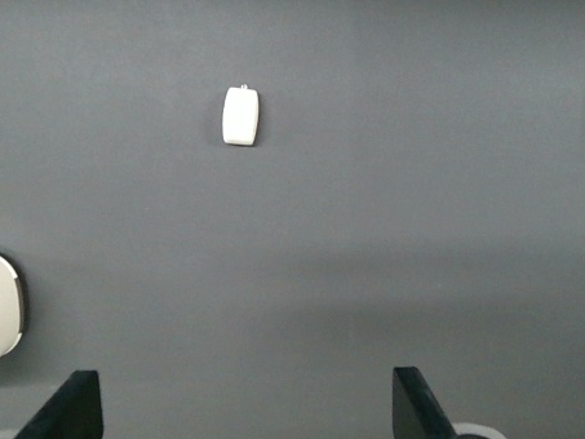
* **distance camera to pixel column 44, row 243:** 0.595 m
* **distance from camera to pixel column 460, row 304:** 0.631 m
* **distance camera to pixel column 236, row 78:** 0.575 m
